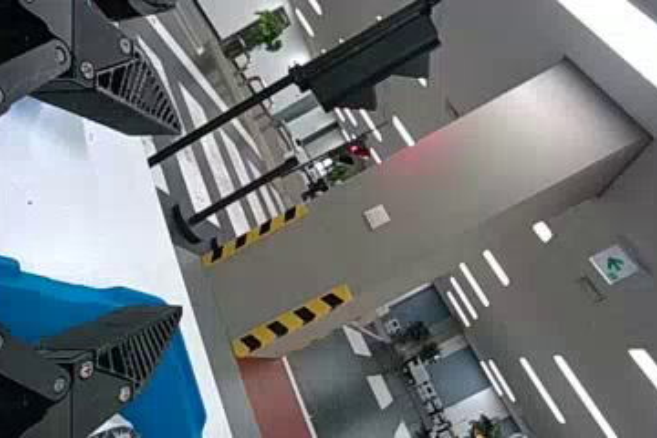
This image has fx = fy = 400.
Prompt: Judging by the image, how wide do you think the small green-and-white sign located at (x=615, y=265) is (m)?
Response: 0.23 m

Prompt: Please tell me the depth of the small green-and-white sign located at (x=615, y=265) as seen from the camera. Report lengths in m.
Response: 2.81 m

